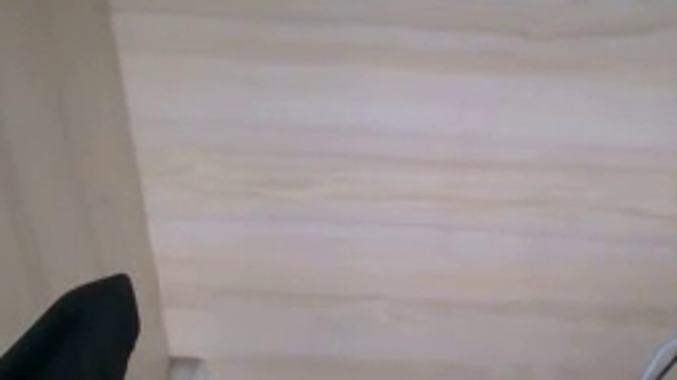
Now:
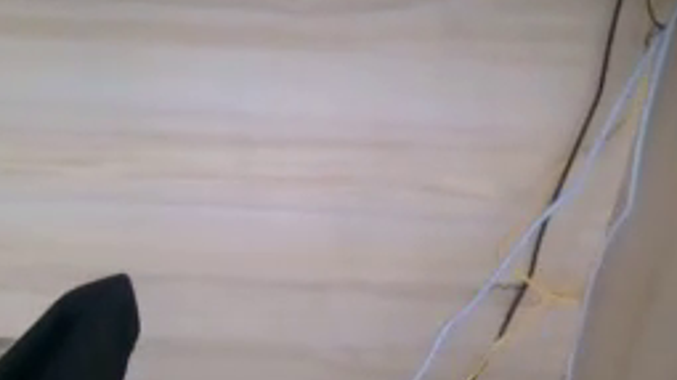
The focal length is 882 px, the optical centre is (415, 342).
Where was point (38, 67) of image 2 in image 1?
[270, 90]
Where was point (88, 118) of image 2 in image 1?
[311, 141]
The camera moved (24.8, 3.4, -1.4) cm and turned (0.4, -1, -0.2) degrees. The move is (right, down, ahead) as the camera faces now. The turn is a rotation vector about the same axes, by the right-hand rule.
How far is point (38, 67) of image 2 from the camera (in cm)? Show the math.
Same point in image 1: (270, 90)
Lens distortion: small
Without the rotation = (270, 90) rotated by (-0.4, 1, 0.2) degrees = (287, 97)
Parallax in x = 287 - 38 = 249 px
Pixels from centre = 287 - 415 = -128 px
Depth = (focal length * move right - pixels from centre * move ahead) / parallax = (882 * 24.8 - (-128) * (-1.4)) / 249 = (21873.6 - 179.2) / 249 = 21694.4 / 249 = 87.1 cm
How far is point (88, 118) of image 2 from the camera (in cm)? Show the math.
Same point in image 1: (311, 141)
Lens distortion: small
Without the rotation = (311, 141) rotated by (-0.4, 1, 0.2) degrees = (327, 148)
Parallax in x = 327 - 88 = 239 px
Pixels from centre = 327 - 415 = -88 px
Depth = (focal length * move right - pixels from centre * move ahead) / parallax = (882 * 24.8 - (-88) * (-1.4)) / 239 = (21873.6 - 123.2) / 239 = 21750.4 / 239 = 91.0 cm
